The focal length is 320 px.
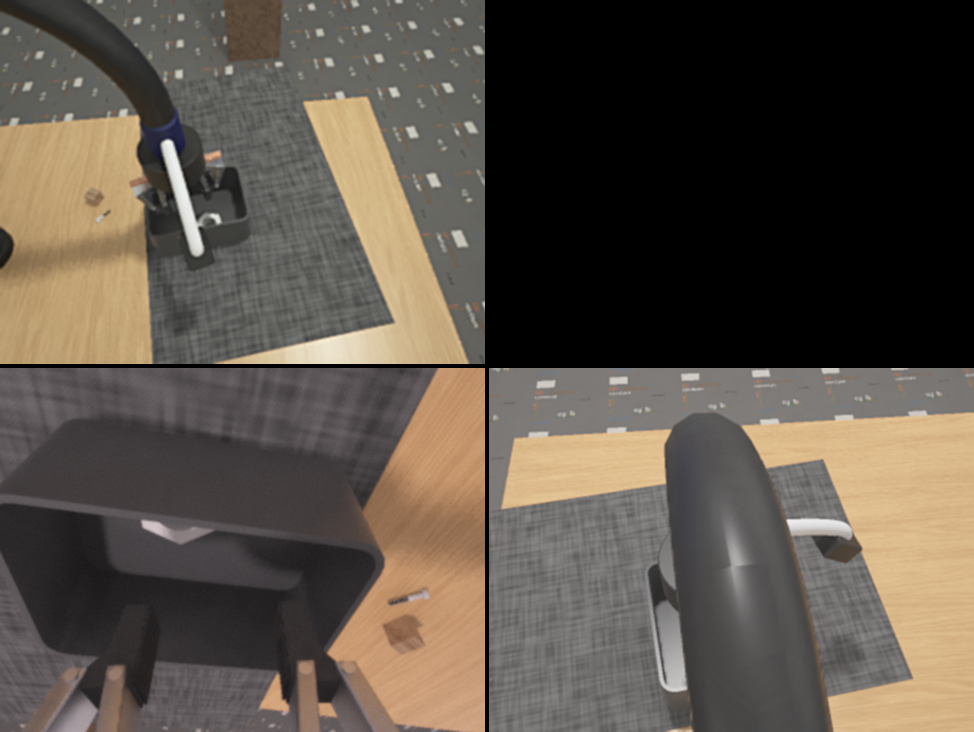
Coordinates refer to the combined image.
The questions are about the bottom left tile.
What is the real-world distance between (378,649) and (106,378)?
0.996ft

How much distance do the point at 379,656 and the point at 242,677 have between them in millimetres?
141

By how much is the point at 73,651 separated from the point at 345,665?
0.147 metres

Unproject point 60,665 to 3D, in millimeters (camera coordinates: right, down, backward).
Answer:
(-183, 116, -317)

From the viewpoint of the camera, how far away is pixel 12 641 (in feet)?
0.941

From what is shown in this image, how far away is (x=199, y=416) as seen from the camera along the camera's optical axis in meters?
0.155

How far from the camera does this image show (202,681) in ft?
1.127

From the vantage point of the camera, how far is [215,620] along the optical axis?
208mm

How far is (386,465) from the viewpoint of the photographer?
0.568ft

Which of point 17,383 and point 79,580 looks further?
point 79,580

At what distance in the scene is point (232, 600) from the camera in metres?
0.223

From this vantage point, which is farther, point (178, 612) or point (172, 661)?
point (178, 612)

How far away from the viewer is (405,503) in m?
0.191

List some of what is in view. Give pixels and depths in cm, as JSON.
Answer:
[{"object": "cube", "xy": [404, 635], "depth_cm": 25.7}, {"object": "bolt", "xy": [410, 598], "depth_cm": 24.3}]

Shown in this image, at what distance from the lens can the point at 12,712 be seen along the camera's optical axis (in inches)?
15.63

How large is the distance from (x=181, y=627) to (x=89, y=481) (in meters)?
0.111

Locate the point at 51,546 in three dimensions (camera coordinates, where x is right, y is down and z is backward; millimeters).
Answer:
(-98, -2, -164)
